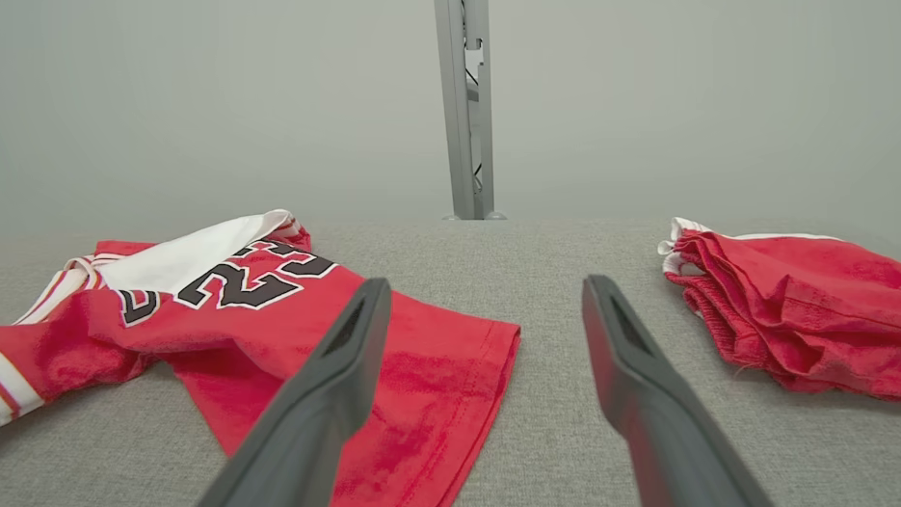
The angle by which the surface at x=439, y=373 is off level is 41 degrees.
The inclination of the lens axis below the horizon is 31 degrees.
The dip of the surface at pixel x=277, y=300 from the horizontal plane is 21 degrees.
